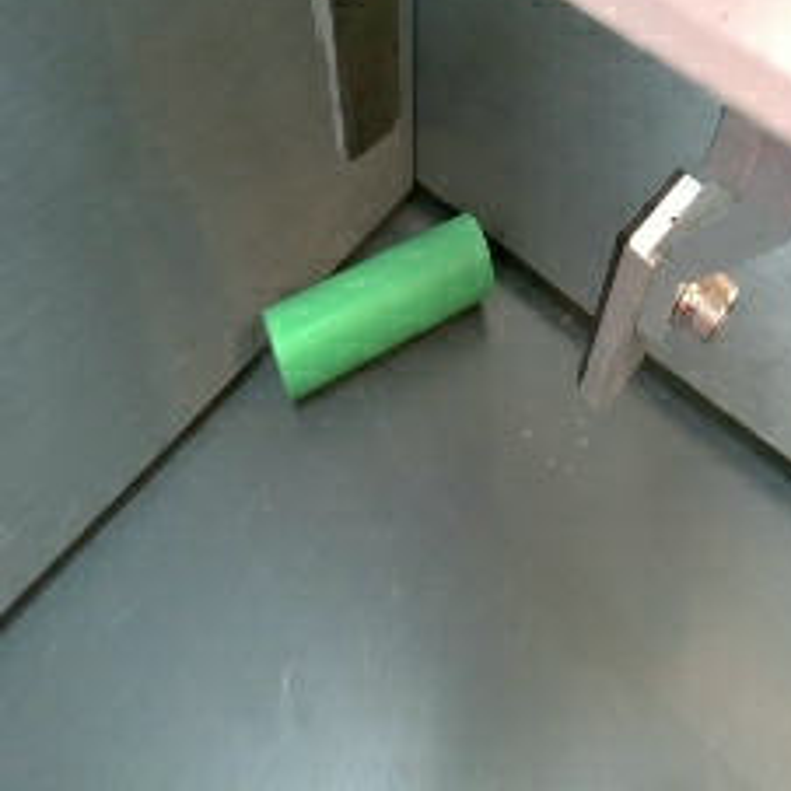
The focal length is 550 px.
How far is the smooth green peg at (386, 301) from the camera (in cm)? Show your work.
Actual size ~ 10.0 cm
Opposite edges: (273, 358), (489, 250)
Size in pixels = sqrt((489 - 273)**2 + (358 - 250)**2) = 241 px
Distance = focal length * actual size / size in pixels = 550 * 10.0 / 241 = 22.8 cm
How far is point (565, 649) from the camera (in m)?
0.200
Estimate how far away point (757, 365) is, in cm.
22.7
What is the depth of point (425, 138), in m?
0.294
